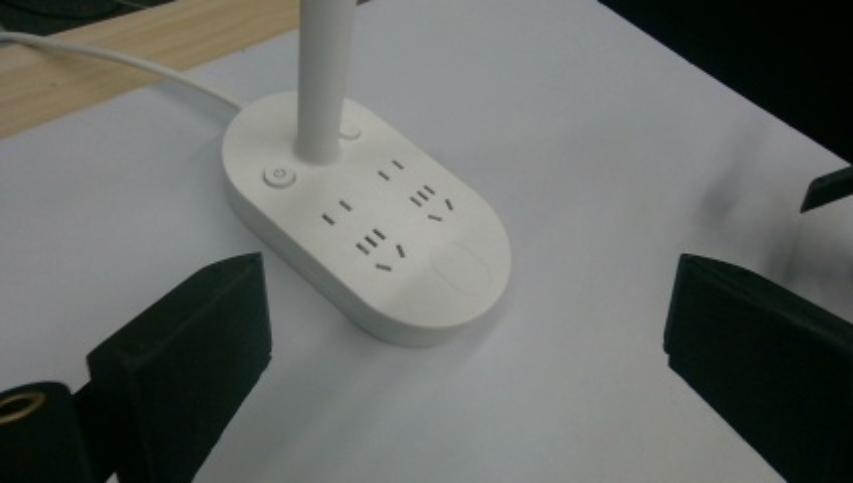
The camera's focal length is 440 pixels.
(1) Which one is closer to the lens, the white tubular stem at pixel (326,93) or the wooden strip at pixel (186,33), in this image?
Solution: The white tubular stem.
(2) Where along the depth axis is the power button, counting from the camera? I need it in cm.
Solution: 22.7 cm.
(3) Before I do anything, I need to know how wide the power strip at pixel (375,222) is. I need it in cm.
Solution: 9.9 cm.
